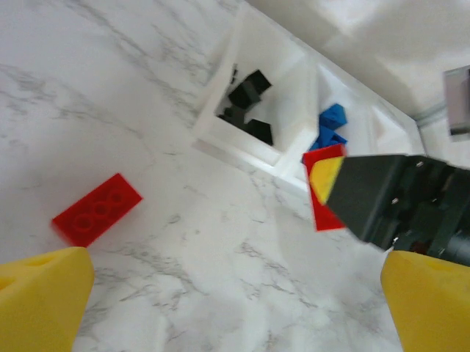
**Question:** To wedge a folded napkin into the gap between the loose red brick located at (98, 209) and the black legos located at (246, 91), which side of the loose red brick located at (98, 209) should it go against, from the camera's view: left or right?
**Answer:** right

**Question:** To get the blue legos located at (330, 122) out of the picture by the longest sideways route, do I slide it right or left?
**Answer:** left

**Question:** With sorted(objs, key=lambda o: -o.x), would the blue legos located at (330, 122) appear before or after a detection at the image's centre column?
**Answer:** before

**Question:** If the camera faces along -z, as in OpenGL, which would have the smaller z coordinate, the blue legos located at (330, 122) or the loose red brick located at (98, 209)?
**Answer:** the blue legos

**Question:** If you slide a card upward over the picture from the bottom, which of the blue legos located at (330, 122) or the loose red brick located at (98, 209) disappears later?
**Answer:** the blue legos

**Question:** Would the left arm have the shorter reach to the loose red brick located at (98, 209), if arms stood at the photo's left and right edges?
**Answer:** yes

